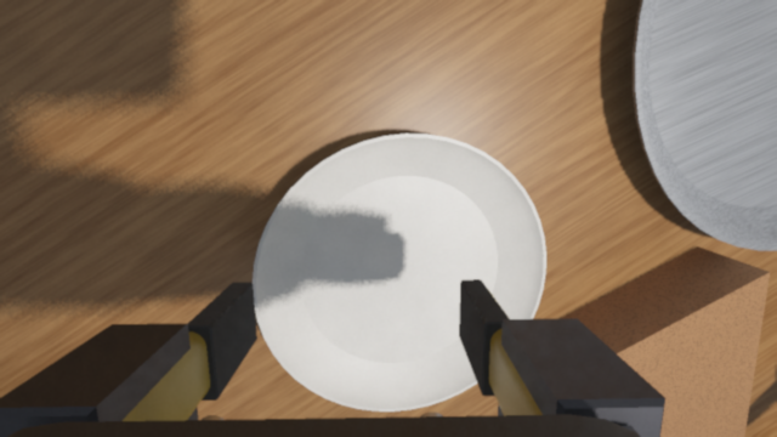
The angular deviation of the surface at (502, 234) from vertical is 63°.
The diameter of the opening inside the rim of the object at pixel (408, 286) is 14 cm.
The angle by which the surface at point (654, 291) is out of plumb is 0°.
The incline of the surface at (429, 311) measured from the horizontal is 0°.
